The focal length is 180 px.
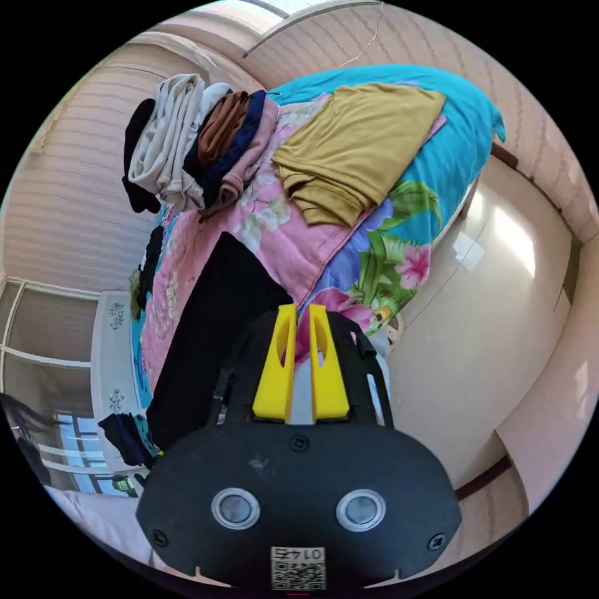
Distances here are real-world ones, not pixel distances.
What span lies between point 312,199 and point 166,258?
0.814 meters

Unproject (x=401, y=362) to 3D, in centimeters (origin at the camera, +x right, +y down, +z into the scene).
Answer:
(47.4, 26.5, 70.2)

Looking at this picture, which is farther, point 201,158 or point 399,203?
point 201,158

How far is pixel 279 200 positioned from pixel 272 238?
3.03 inches

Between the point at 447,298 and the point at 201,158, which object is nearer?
the point at 201,158

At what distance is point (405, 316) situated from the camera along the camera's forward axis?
0.719 meters

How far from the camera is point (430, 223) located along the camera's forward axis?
0.192 metres

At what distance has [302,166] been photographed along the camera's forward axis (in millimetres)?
254

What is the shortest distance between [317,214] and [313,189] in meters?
0.048

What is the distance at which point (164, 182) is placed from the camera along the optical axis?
0.249 metres

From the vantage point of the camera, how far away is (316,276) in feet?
0.813

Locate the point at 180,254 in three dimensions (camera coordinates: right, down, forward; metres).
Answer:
(-0.473, -0.203, 0.598)

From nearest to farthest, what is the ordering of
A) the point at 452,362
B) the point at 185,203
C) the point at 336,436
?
the point at 336,436, the point at 185,203, the point at 452,362

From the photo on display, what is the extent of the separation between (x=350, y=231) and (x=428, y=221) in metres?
0.118

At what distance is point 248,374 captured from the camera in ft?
0.237

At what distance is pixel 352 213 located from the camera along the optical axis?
0.208 m

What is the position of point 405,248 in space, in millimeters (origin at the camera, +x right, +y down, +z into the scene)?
(157, -82, 220)

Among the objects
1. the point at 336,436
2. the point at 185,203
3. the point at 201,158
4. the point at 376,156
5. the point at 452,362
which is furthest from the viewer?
the point at 452,362

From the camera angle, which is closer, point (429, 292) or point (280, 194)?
point (280, 194)

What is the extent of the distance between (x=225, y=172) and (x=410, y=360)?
3.090 feet

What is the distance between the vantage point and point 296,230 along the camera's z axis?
0.261 meters

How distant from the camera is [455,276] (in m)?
0.595

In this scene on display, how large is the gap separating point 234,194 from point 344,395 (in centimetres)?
45.0
